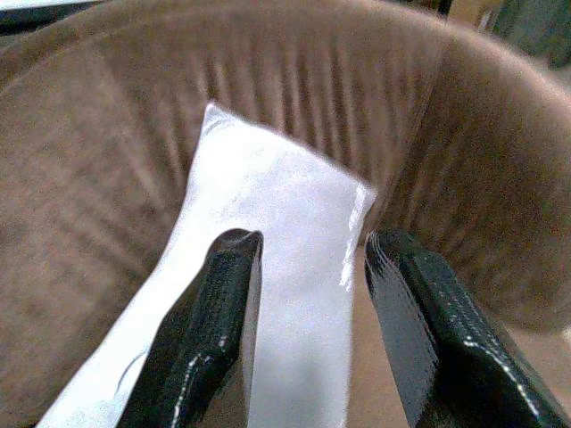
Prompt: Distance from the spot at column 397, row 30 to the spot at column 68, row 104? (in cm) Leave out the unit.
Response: 43.7

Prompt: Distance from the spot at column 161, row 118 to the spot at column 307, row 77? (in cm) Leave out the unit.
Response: 20.6

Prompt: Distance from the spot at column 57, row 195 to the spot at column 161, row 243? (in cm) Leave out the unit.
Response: 14.7

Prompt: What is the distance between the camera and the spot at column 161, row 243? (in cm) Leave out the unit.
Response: 49.9

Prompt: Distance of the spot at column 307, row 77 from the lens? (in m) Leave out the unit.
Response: 0.504

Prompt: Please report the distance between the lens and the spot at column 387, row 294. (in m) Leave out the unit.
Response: 0.082

